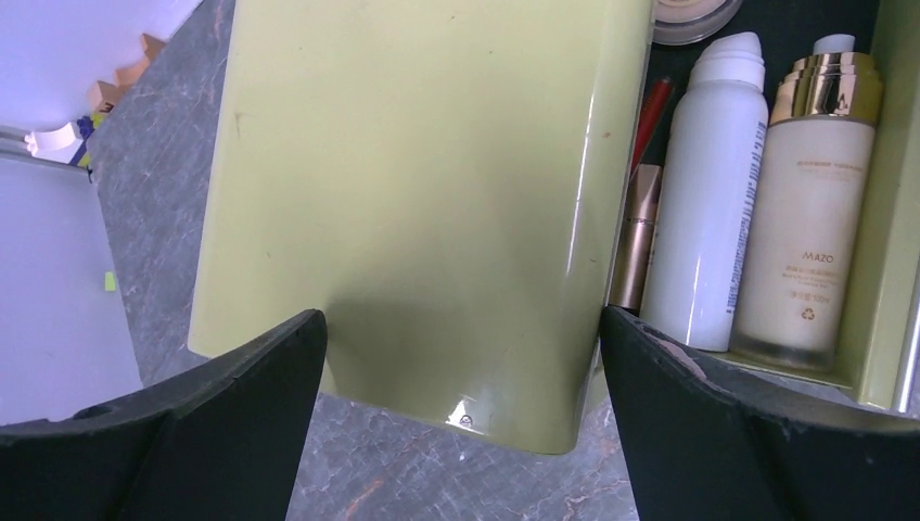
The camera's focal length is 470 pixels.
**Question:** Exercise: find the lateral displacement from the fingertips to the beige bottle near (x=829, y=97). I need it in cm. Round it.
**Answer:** Right: 17cm

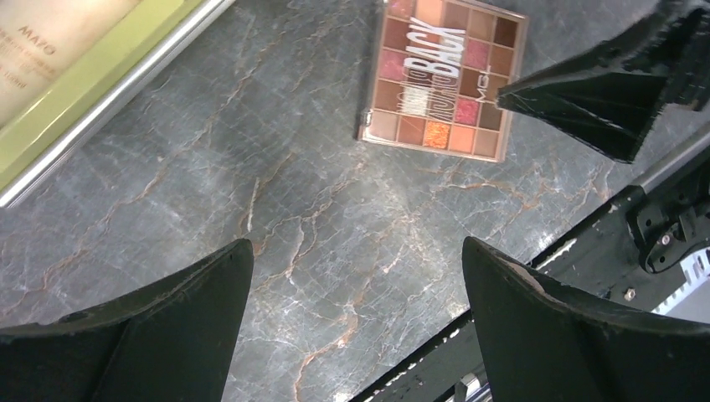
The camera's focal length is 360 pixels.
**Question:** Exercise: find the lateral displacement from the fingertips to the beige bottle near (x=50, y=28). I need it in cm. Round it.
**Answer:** Left: 12cm

